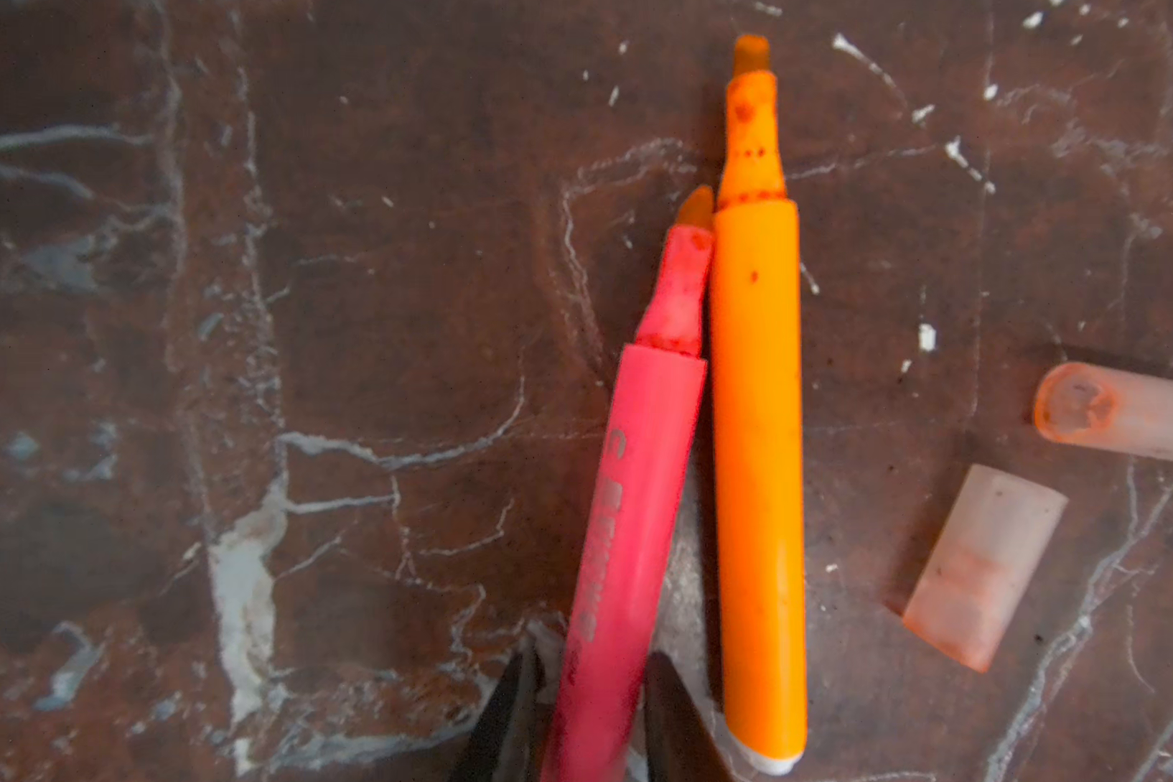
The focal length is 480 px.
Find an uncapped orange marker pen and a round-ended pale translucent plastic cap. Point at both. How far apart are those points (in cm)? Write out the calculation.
Uncapped orange marker pen: at (754, 462), depth ≈ 8.4 cm
Round-ended pale translucent plastic cap: at (1148, 423), depth ≈ 9.5 cm
Offset in the image plane ≈ 8.1 cm
Depth offset = 9.5 - 8.4 = 1.1 cm
Straight-line distance = √(offset in the image plane² + depth offset²) = √(8.1² + 1.1²) = 8.2 cm
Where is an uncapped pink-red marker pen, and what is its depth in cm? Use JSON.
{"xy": [619, 500], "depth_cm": 8.1}
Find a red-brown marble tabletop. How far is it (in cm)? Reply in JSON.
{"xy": [128, 348], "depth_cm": 8.1}
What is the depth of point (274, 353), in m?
0.08
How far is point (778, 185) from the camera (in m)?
0.08
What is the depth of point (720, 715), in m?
0.10
